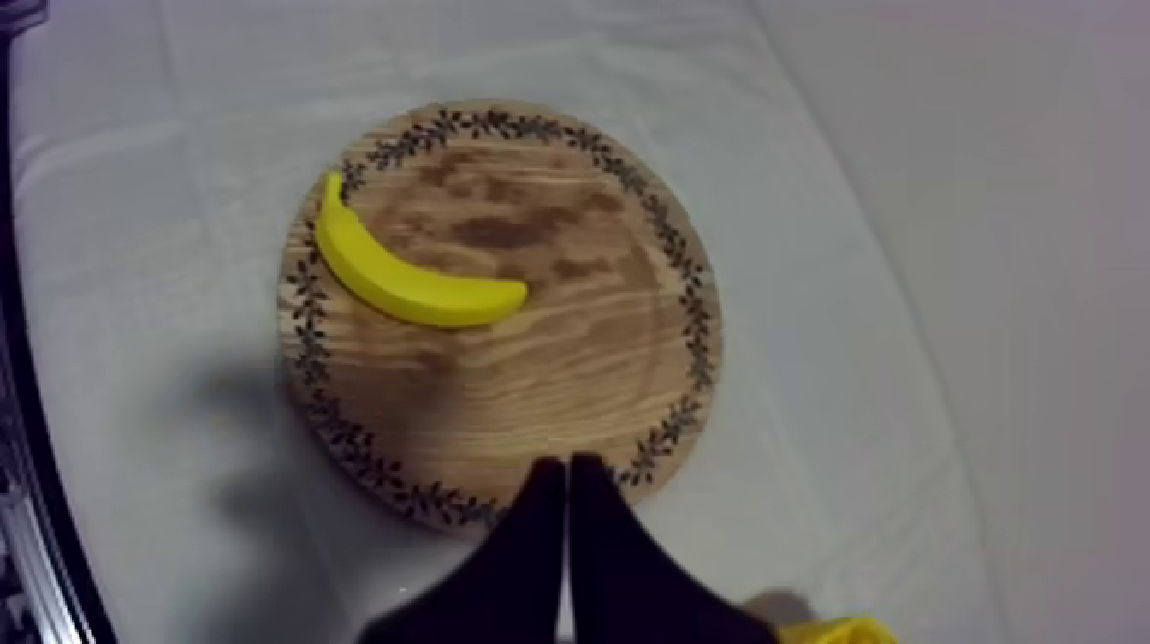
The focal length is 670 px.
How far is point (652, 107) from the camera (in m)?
0.520
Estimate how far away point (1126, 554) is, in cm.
43.2
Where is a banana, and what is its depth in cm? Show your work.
Location: (421, 295)
Opposite edges: (319, 218), (493, 321)
Apparent span = sqrt((493 - 319)^2 + (321 - 218)^2) = 202 px
True span: about 12.2 cm
Distance from the camera = focal length * true span / apparent span = 670 * 12.2 / 202 = 40.5 cm
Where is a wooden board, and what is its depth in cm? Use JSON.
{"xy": [497, 190], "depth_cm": 44.5}
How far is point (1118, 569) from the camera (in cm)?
44.0
